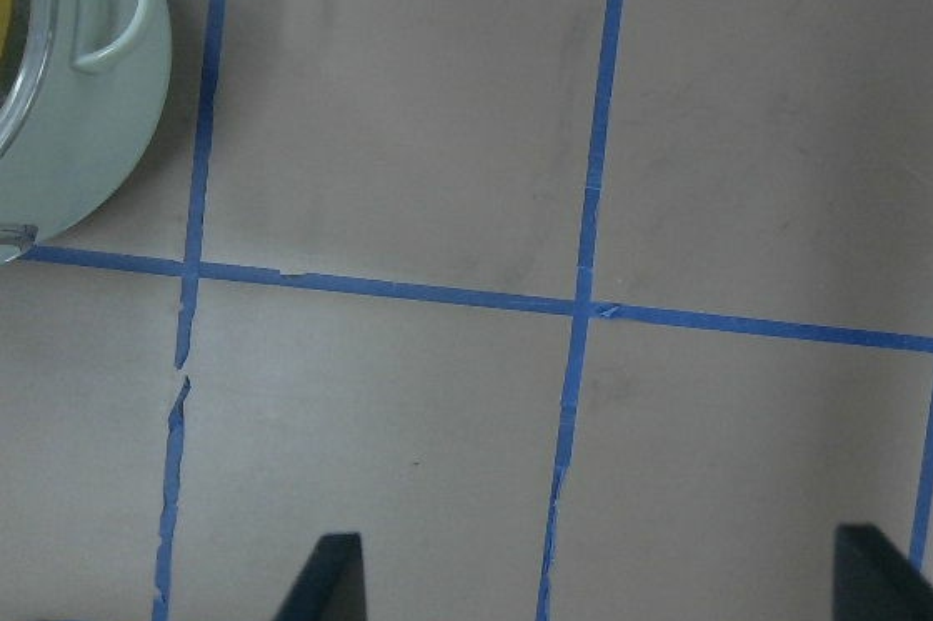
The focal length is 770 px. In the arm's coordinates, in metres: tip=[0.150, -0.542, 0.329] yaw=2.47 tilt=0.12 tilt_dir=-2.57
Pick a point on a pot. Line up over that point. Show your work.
Pot: at (84, 4)
Spot straight below the gripper: (541, 367)
Error right in the image ~ -0.209 m
Error up in the image ~ 0.187 m
Image right, in the arm's axes = (cos(yaw), sin(yaw)) = (cos(2.47), sin(2.47)) = (-0.783, 0.622)
Image up, in the arm's axes = (-sin(yaw), cos(yaw)) = (-0.622, -0.783)
Move = error right * image right + error up * image up = -0.209 * (-0.783, 0.622) + 0.187 * (-0.622, -0.783) = (0.047, -0.276) m
Goal = tip + move = (0.150, -0.542) + (0.047, -0.276) = (0.197, -0.818) m
Length of the move = sqrt(0.047**2 + (-0.276)**2) = 0.280 m
Lined up to begin with (within 0.02 m)? 0.280 >= 0.02, so no
